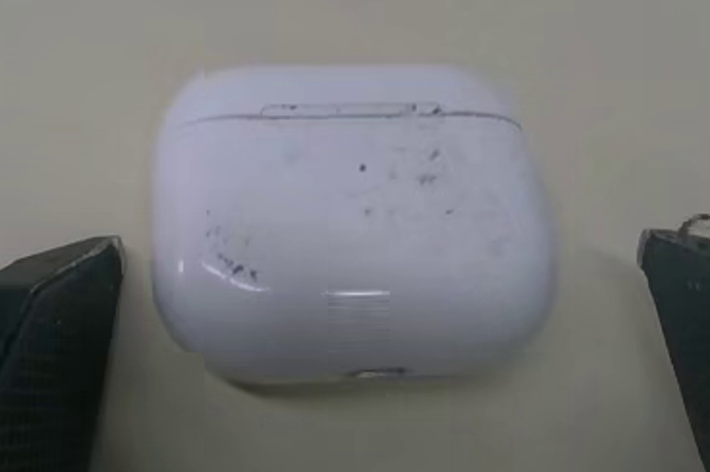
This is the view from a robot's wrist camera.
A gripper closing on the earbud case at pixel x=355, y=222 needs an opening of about 4.8cm.
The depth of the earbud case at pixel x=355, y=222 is 8.5cm.
